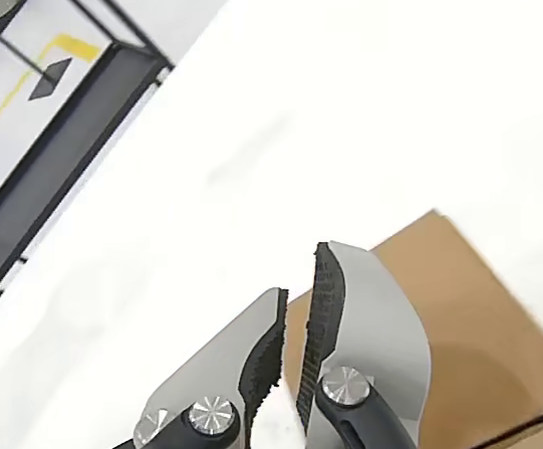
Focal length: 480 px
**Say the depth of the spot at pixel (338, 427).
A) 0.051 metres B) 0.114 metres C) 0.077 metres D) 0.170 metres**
C) 0.077 metres

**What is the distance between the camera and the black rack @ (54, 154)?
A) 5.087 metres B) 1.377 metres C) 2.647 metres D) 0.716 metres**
B) 1.377 metres

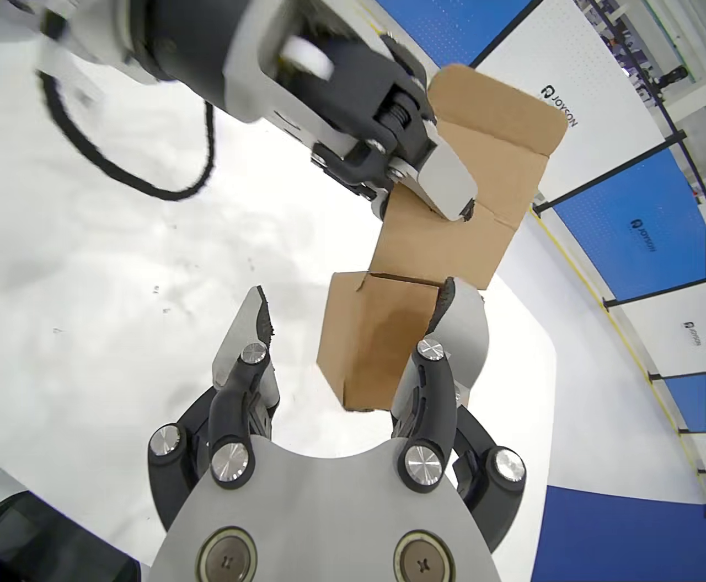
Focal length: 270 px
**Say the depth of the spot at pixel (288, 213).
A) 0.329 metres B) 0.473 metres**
A) 0.329 metres

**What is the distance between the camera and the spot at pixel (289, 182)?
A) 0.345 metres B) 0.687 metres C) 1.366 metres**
A) 0.345 metres

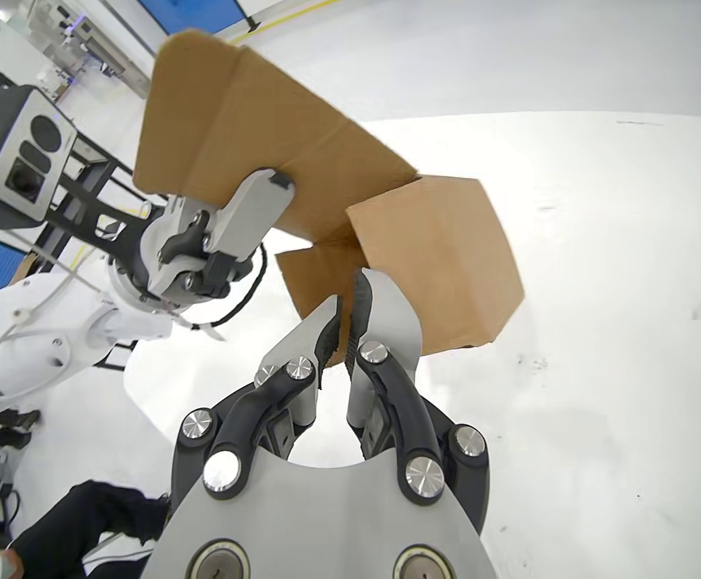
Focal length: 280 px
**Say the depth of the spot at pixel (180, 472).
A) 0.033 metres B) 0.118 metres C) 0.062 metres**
C) 0.062 metres

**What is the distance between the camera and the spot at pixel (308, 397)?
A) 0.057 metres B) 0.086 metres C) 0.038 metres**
B) 0.086 metres

